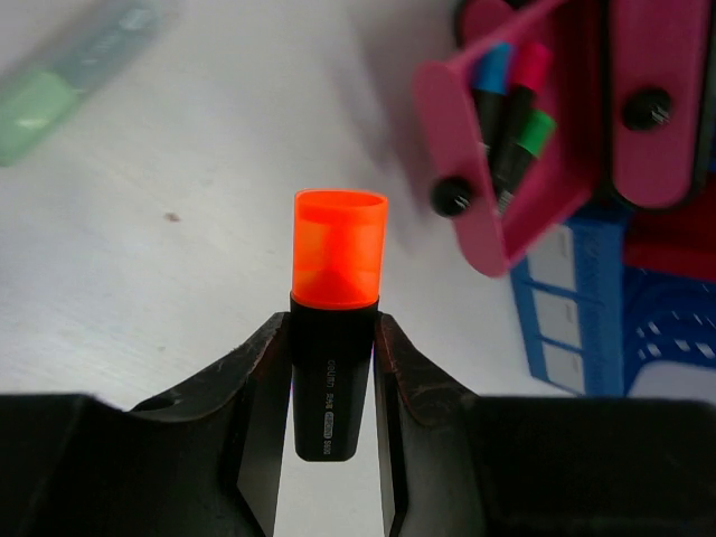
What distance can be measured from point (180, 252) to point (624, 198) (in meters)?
0.33

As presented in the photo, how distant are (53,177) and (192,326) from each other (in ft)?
0.38

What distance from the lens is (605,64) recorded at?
300mm

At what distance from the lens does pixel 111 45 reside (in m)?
0.22

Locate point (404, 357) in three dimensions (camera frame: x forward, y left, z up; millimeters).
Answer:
(101, -13, -19)

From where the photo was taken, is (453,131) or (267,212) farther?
(267,212)

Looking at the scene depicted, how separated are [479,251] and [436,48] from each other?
20.7 cm

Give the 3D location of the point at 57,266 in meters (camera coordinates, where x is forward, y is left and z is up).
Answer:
(0.223, 0.150, 0.003)

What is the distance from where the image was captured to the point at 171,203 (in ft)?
0.85

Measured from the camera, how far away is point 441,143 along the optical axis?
11.56 inches

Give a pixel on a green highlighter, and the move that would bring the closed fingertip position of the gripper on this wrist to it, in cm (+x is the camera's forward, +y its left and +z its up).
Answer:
(66, 78), offset (6.0, 13.1, 11.0)

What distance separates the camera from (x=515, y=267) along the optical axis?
510mm

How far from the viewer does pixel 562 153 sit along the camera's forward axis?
0.37 metres

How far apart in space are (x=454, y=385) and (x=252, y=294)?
9.63 inches

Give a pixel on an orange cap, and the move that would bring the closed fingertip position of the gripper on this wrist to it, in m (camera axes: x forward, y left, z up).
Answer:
[338,252], offset (-0.028, -0.002, 0.022)

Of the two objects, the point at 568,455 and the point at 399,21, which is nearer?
the point at 568,455

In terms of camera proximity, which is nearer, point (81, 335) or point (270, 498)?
point (270, 498)

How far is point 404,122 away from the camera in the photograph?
391mm

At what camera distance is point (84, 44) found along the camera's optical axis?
212mm
